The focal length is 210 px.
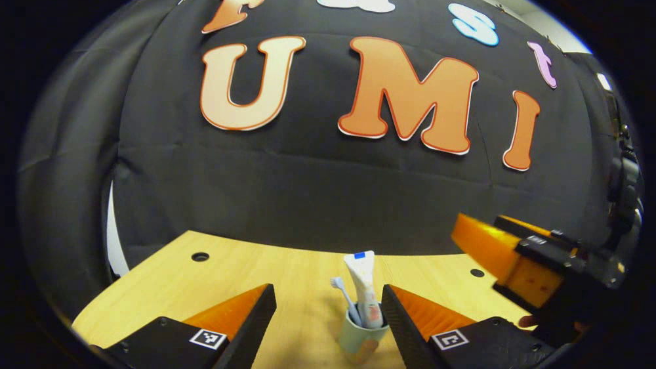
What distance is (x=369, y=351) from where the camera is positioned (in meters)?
0.199

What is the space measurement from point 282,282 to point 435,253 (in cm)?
51.6

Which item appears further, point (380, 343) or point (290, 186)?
point (290, 186)

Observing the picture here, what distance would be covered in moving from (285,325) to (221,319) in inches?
13.14

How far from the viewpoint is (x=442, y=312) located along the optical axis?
0.089 m

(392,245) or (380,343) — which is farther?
(392,245)

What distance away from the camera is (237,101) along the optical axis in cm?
51.9

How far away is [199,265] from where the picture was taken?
0.465 meters

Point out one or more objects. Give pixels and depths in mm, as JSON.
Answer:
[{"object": "pale green cup", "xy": [361, 343], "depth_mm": 234}, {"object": "wooden desktop", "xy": [224, 276], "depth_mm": 449}, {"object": "white toothpaste tube", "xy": [364, 286], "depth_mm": 276}]

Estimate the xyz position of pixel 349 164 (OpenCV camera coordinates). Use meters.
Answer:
(0.057, -0.061, 0.556)

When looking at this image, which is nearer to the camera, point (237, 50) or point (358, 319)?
point (358, 319)

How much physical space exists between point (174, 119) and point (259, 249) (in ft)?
1.864

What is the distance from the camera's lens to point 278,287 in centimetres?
44.8

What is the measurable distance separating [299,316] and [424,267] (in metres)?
0.423

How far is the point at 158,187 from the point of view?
0.534 m

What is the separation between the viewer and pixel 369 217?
1.939 feet

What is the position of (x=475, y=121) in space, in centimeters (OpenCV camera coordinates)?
(44.3, -22.4, 49.0)

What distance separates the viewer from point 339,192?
577mm
